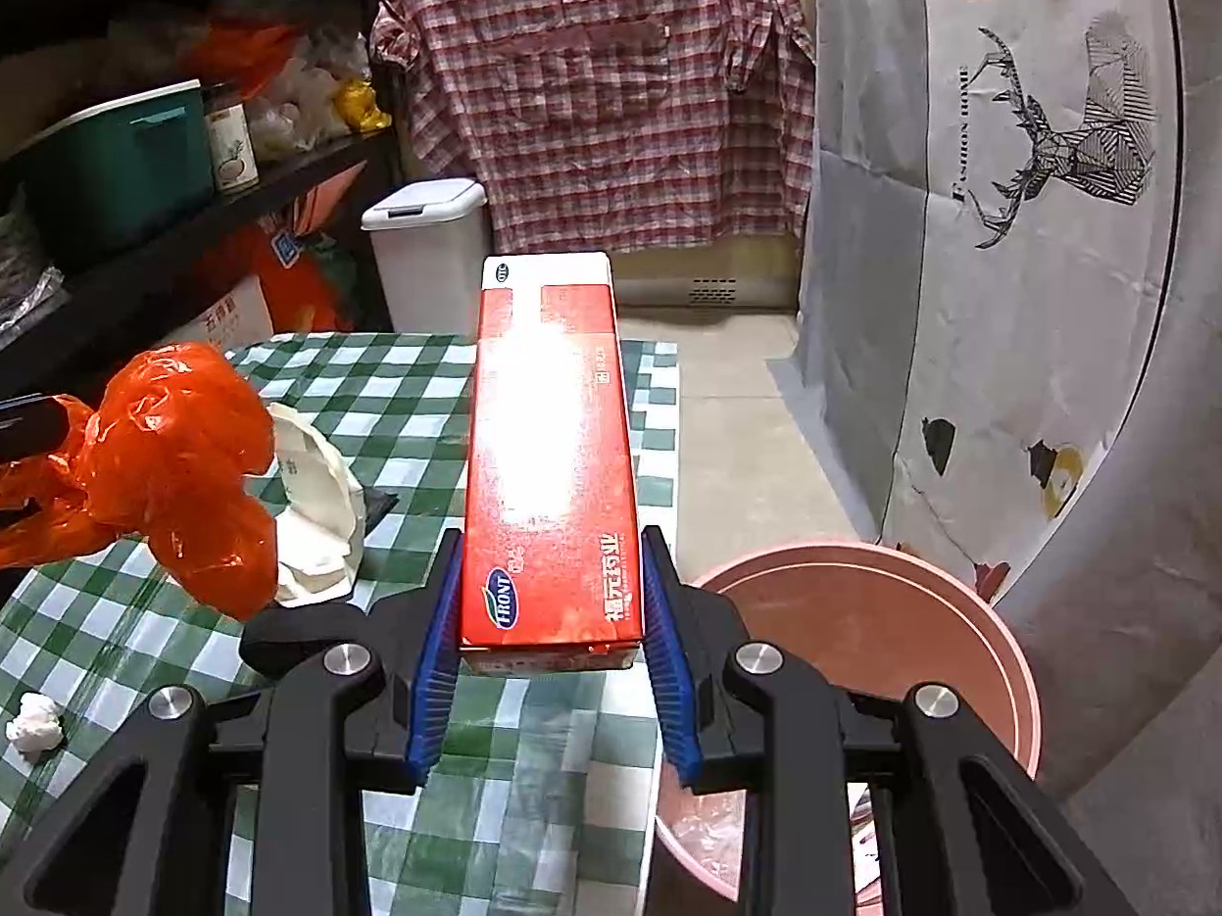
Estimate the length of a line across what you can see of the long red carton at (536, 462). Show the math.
Actual span ≈ 3.3 cm
Opposite edges: (469, 465), (630, 460)
Span in pixels = sqrt((630 - 469)^2 + (465 - 460)^2) = 161 px
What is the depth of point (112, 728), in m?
0.23
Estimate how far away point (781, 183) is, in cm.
106.8
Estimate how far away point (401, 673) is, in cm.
7.8
